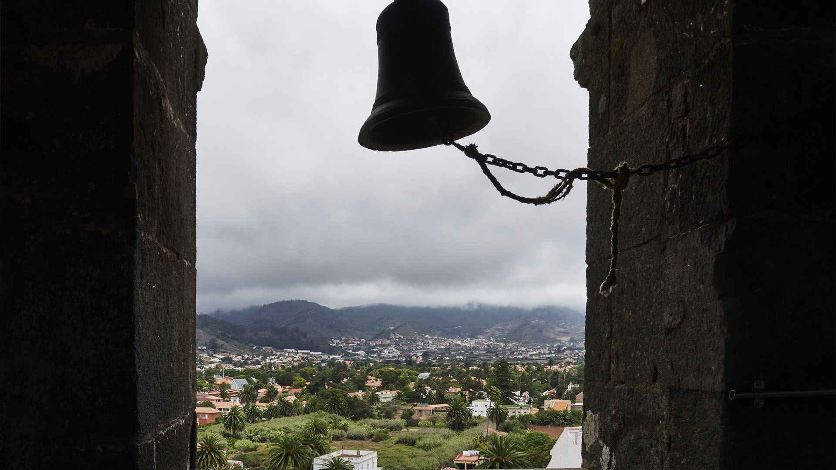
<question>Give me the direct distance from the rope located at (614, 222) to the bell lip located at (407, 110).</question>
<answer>approximately 0.90 meters</answer>
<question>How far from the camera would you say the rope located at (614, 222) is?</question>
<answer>approximately 3.12 meters</answer>
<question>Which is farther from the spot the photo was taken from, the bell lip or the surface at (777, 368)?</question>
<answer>the bell lip</answer>
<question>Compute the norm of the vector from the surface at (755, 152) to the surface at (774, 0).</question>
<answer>approximately 0.49 meters</answer>
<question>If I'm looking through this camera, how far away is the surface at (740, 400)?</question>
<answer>approximately 2.49 meters</answer>
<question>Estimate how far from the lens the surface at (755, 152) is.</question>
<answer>approximately 2.53 meters</answer>
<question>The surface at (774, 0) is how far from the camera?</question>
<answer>approximately 2.57 meters</answer>
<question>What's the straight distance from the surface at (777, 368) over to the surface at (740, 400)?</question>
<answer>approximately 0.15 meters</answer>
